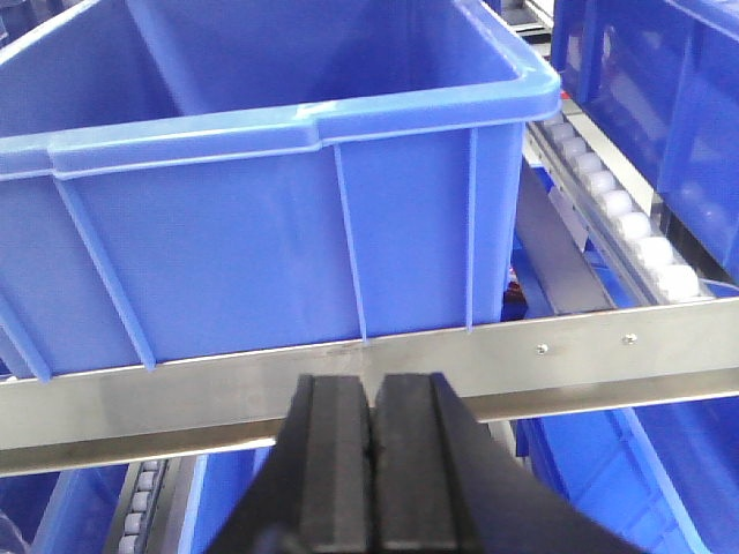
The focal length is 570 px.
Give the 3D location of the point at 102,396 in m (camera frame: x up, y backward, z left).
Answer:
(-0.091, -0.379, 0.176)

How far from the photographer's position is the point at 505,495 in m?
0.075

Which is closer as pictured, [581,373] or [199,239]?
[199,239]

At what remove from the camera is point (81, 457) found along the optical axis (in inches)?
16.01

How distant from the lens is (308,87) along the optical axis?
2.284 ft

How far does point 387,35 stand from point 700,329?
1.538 ft

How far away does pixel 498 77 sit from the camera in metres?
0.316

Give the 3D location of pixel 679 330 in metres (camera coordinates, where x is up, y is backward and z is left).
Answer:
(-0.047, -0.375, -0.202)

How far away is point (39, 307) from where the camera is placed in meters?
0.335

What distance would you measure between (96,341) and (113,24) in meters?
0.385

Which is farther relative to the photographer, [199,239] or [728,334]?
[728,334]

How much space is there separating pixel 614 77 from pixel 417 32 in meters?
0.206

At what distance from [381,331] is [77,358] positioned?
0.630 ft

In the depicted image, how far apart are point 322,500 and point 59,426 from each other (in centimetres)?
38.6

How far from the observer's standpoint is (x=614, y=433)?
2.229 ft

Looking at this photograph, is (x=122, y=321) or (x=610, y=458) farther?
(x=610, y=458)

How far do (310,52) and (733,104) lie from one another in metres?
0.453

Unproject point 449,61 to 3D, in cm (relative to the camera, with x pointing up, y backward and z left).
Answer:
(15.5, -45.3, -6.4)

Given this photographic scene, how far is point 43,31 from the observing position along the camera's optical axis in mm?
462

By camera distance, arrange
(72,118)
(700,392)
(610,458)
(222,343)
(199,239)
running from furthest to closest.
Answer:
(610,458) → (72,118) → (700,392) → (222,343) → (199,239)

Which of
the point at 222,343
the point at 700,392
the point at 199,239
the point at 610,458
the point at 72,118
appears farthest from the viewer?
the point at 610,458

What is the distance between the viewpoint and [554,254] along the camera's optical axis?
0.416m

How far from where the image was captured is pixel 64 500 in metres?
0.732
